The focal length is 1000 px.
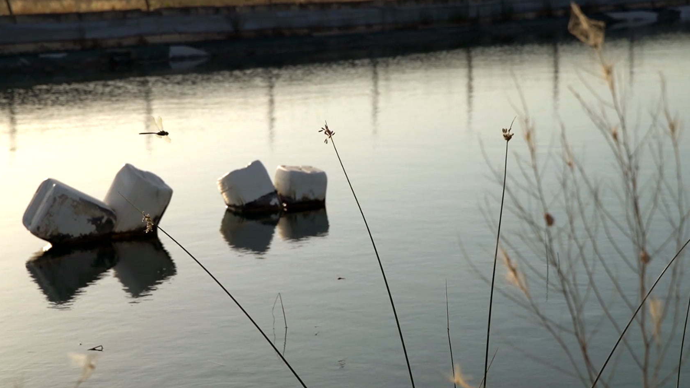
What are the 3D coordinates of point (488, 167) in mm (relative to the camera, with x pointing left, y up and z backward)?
(-1396, 257, -9786)

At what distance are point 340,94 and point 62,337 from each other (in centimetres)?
1100

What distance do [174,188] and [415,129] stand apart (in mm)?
3715

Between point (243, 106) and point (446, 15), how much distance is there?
14980mm

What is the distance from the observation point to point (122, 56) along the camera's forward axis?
24.3m

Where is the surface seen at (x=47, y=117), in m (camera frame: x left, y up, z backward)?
(4.65, 1.19, -15.59)

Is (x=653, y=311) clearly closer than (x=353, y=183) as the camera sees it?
Yes

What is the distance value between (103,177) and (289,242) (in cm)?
353

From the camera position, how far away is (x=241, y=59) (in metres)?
24.9

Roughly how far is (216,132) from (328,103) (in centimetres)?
264

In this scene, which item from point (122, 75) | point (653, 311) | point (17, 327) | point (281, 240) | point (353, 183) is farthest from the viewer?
point (122, 75)

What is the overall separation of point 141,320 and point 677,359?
120 inches

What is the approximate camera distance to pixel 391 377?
16.1 feet

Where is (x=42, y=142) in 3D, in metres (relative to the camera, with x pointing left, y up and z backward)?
(4.00, 0.69, -13.20)

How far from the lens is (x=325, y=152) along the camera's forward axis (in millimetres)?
11347

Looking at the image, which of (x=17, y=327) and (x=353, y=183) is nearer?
(x=17, y=327)

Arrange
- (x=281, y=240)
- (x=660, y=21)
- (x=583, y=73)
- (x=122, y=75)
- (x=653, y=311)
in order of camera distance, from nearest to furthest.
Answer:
(x=653, y=311)
(x=281, y=240)
(x=583, y=73)
(x=122, y=75)
(x=660, y=21)

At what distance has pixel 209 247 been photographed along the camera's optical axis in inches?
298

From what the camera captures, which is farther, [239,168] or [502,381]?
[239,168]

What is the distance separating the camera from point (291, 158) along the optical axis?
35.7 feet

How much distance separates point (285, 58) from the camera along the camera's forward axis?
24431mm

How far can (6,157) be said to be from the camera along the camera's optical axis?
12215 mm

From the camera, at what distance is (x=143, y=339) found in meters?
5.63
